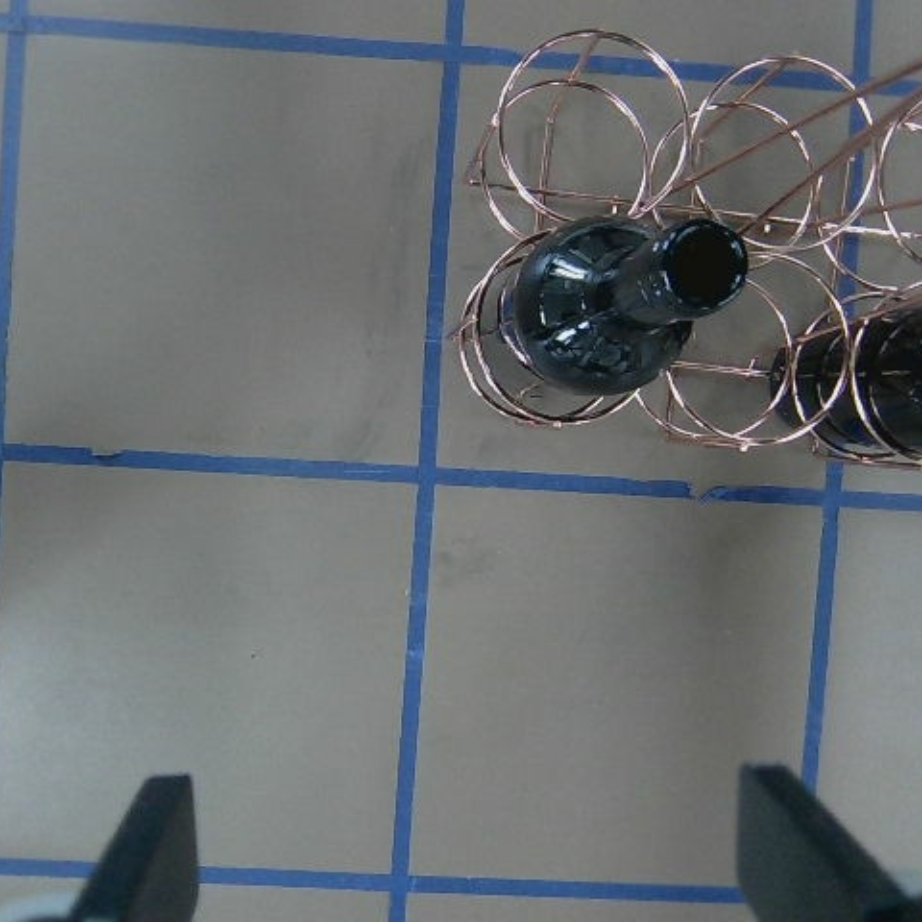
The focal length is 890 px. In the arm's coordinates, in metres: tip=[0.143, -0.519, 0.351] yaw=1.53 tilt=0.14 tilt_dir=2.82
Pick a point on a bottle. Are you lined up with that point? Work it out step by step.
Bottle: at (609, 296)
Going straight down, the gripper lands at: (394, 575)
Gap right in the image ~ 0.069 m
Gap up in the image ~ 0.116 m
Image right, in the arm's axes = (cos(yaw), sin(yaw)) = (cos(1.53), sin(1.53)) = (0.041, 0.999)
Image up, in the arm's axes = (-sin(yaw), cos(yaw)) = (-0.999, 0.041)
Move = gap right * image right + gap up * image up = 0.069 * (0.041, 0.999) + 0.116 * (-0.999, 0.041) = (-0.113, 0.074) m
New position = tip + move = (0.143, -0.519) + (-0.113, 0.074) = (0.030, -0.445) m
Distance to move = sqrt((-0.113)**2 + 0.074**2) = 0.135 m
Lined up (within 0.02 m)? 0.135 >= 0.02, so no
